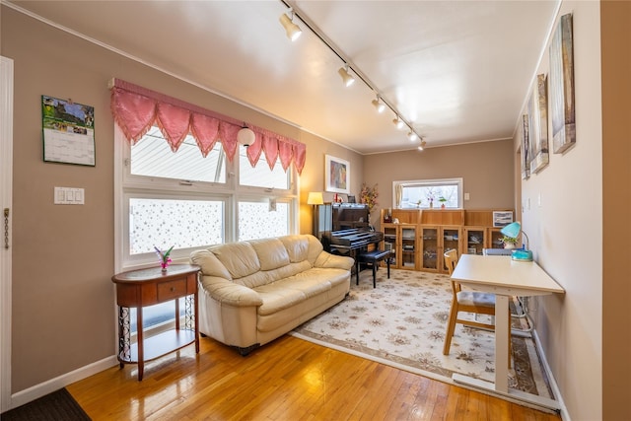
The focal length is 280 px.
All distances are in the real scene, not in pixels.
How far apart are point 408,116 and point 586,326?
127 inches

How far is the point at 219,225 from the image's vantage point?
3.26 meters

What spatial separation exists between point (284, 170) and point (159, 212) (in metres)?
1.86

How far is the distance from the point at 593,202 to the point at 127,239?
10.2ft

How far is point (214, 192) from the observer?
3150 millimetres

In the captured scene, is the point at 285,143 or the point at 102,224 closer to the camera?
the point at 102,224

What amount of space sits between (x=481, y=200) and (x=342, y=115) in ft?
11.0

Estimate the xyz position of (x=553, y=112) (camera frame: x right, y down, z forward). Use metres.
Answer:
(1.54, -0.63, 1.80)

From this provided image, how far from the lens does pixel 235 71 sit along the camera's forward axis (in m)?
2.63

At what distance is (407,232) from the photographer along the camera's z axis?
5730mm

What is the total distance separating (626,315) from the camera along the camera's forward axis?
112cm

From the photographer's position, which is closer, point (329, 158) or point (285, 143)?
point (285, 143)

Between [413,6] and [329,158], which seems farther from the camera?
[329,158]

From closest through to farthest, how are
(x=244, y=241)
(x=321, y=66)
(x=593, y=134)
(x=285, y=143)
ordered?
(x=593, y=134) → (x=321, y=66) → (x=244, y=241) → (x=285, y=143)

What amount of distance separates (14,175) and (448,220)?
5.86m

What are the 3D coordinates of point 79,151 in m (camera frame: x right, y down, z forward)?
(-1.76, -0.44, 2.08)

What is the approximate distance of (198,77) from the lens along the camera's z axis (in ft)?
9.03

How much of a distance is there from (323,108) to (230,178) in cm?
149

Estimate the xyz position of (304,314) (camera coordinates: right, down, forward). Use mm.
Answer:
(-119, 1086, 2918)

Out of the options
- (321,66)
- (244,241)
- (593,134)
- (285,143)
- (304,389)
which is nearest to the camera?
(593,134)

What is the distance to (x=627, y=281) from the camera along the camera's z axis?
44.0 inches

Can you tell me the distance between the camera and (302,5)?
175 centimetres

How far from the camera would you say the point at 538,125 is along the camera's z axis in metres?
2.23
